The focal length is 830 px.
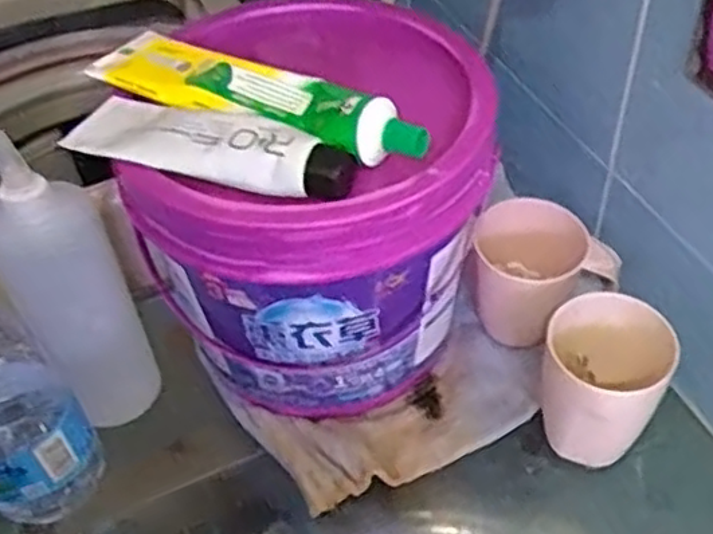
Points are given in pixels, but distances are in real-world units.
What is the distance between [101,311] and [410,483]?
8.87 inches

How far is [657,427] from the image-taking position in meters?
0.54

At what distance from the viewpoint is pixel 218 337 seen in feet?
1.77

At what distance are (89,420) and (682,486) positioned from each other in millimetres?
397

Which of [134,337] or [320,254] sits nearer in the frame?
[320,254]

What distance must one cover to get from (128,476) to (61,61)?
2.593ft

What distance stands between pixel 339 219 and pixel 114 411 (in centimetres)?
24.8

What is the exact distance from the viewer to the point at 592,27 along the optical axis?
54.2cm

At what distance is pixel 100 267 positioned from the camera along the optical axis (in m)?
0.49

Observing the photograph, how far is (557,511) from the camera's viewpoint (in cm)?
54.6

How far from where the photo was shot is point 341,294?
0.47 m

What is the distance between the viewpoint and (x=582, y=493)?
54.4 centimetres

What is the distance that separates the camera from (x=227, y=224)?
434 millimetres

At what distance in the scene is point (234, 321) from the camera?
1.676ft

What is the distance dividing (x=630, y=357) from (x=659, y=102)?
0.17 meters

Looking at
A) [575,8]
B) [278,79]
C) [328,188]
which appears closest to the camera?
[328,188]

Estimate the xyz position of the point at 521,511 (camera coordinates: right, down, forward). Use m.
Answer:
(0.112, 0.166, 0.550)

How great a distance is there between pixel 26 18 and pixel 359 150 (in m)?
0.88

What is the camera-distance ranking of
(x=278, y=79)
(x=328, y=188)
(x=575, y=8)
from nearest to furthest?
(x=328, y=188) < (x=278, y=79) < (x=575, y=8)

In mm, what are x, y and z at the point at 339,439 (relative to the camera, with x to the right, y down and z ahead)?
(-11, 117, 564)

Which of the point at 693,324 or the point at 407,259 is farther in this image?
the point at 693,324

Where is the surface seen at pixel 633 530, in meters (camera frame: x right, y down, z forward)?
(0.183, 0.175, 0.531)

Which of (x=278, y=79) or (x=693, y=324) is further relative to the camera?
(x=693, y=324)
